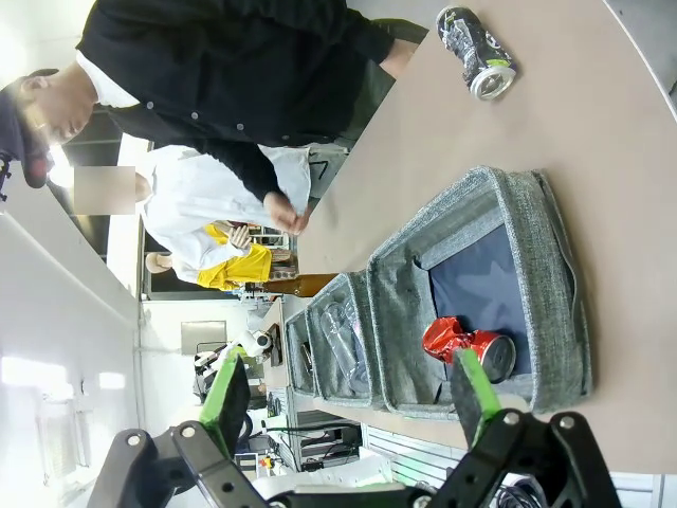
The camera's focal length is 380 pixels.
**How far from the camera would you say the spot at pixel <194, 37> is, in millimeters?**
564

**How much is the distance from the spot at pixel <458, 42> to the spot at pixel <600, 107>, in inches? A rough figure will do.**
8

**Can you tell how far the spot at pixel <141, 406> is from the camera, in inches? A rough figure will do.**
173

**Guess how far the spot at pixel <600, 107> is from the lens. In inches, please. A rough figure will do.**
10

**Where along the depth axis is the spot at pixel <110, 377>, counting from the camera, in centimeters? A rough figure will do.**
349

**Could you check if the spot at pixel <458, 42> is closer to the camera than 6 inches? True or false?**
False.

